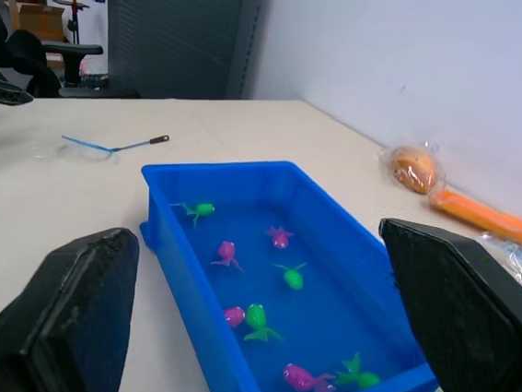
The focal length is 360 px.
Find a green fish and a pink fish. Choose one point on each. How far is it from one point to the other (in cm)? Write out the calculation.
Green fish: pixel (255, 317), depth: about 30.4 cm
Pink fish: pixel (298, 377), depth: about 26.1 cm
Gap across the image: about 4.4 cm
Depth gap = 30.4 - 26.1 = 4.3 cm
Straight-line distance = sqrt(gap across the image^2 + depth gap^2) = sqrt(4.4^2 + 4.3^2) = 6.2 cm
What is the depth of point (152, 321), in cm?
29.7
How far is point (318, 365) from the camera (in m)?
0.285
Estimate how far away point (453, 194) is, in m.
0.592
